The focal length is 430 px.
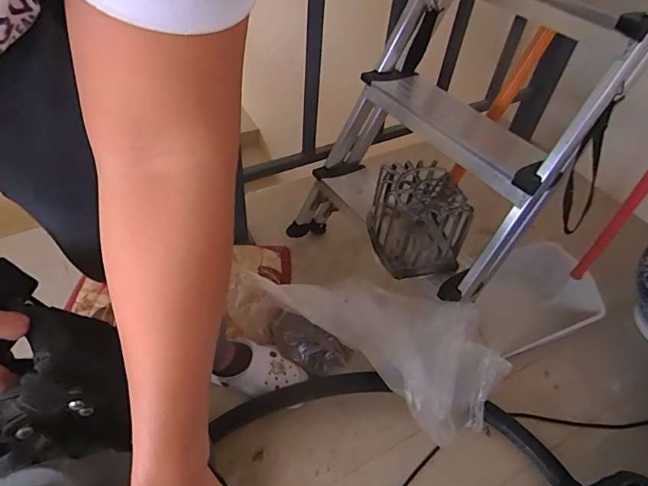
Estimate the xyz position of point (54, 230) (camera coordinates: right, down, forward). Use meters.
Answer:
(-0.320, -0.015, 0.510)

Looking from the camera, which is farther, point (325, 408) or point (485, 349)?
point (325, 408)

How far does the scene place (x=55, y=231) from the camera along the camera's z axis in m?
0.513

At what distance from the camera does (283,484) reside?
756 millimetres

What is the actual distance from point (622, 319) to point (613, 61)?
62.4 centimetres

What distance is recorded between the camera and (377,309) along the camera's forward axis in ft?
2.549

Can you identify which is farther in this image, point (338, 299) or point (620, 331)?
point (620, 331)

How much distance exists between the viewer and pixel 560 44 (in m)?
1.219

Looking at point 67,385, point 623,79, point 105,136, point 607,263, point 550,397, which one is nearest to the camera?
point 105,136

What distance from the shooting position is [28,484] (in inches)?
11.11

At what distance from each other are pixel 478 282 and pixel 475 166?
21.8cm

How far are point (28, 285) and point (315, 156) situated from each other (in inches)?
26.60

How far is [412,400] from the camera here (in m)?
0.674

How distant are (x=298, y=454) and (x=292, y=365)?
6.46 inches

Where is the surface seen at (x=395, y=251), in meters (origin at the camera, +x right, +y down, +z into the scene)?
(0.139, 0.016, 0.853)

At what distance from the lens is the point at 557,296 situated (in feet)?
3.322

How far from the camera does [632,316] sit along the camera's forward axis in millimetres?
970

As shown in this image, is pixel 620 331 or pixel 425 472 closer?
pixel 425 472

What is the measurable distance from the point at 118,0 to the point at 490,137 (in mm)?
828

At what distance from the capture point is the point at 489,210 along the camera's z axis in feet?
3.950

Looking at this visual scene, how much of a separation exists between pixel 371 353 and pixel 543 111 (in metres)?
1.107

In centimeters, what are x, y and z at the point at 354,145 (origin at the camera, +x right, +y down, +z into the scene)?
(7.0, -22.8, 102.4)

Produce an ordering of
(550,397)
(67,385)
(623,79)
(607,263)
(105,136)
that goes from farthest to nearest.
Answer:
(607,263) > (550,397) > (623,79) > (67,385) > (105,136)
